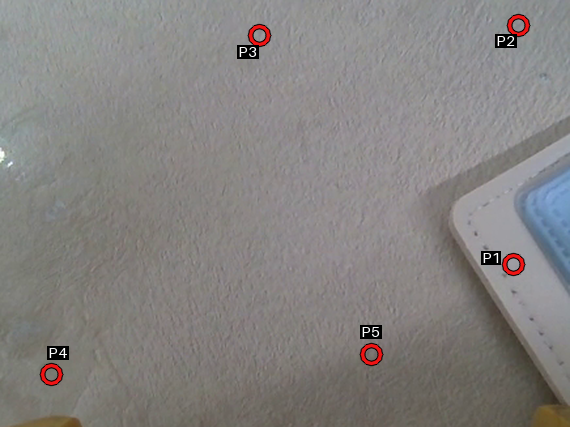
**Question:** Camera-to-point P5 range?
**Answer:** 9.9 centimeters.

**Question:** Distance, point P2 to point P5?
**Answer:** 7.3 centimeters.

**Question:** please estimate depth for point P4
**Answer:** 11.1 centimeters.

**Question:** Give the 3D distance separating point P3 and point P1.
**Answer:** 7.2 centimeters.

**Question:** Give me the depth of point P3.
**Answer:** 11.5 centimeters.

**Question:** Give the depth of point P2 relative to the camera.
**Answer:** 10.4 centimeters.

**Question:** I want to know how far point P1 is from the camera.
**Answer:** 9.7 centimeters.

